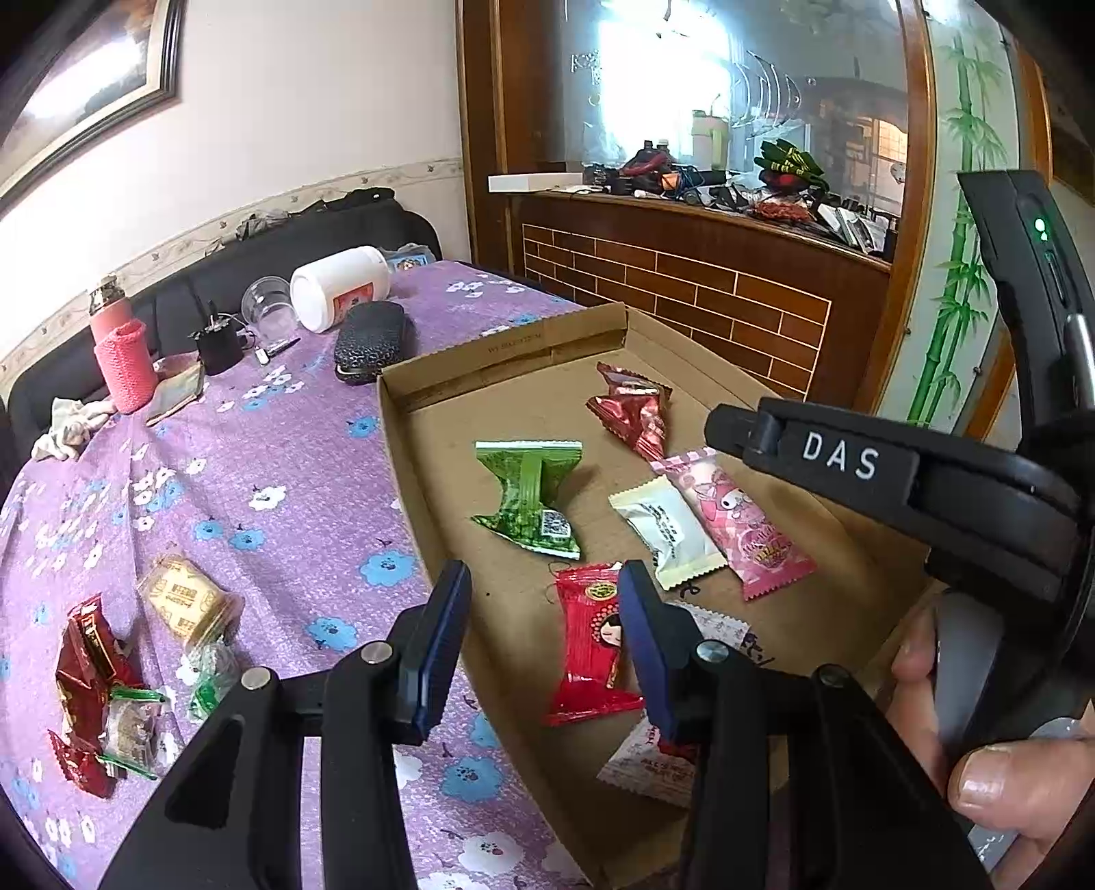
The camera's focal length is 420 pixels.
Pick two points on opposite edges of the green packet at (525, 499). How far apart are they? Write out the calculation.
Actual span ≈ 5.2 cm
Edges: (525, 548), (527, 440)
Span in pixels = sqrt((527 - 525)^2 + (548 - 440)^2) = 108 px
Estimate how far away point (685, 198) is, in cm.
78.8
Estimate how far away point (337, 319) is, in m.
0.438
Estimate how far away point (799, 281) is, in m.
0.653
